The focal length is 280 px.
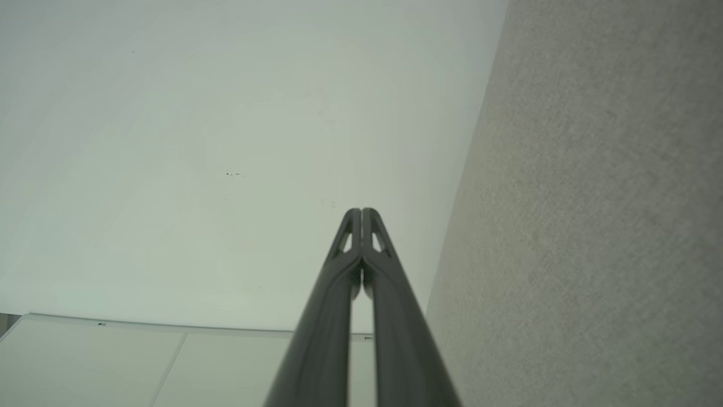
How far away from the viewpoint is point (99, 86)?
50.9cm

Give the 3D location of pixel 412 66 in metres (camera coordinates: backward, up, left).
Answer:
(-0.505, 0.246, -0.097)

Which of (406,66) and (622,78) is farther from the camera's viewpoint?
(406,66)

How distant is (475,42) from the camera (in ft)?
1.616

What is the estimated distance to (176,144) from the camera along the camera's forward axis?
1.832 ft

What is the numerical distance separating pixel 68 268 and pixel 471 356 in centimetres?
104.3

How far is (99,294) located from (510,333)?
1.083m

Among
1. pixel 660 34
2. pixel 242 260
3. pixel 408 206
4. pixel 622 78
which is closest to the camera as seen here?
pixel 660 34

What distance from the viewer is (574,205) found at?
0.175 meters

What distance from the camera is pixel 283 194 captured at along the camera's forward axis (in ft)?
2.013

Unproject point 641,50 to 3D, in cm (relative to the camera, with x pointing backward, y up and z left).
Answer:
(-13.0, 7.6, -14.2)

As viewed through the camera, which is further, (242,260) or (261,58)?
(242,260)

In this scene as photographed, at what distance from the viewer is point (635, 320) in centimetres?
13.4

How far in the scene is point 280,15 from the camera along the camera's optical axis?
1.575 ft

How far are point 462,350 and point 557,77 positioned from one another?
334 millimetres

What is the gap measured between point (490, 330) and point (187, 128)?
612 mm

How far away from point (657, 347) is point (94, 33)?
802 millimetres

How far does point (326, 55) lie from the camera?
1.633ft

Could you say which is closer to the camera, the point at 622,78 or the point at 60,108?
the point at 622,78

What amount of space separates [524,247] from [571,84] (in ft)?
0.416

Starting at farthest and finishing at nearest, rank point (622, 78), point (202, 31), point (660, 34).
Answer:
point (202, 31), point (622, 78), point (660, 34)

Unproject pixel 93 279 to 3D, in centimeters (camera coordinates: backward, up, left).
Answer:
(-76.1, -22.7, 76.6)

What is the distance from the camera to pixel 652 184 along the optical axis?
0.417 ft
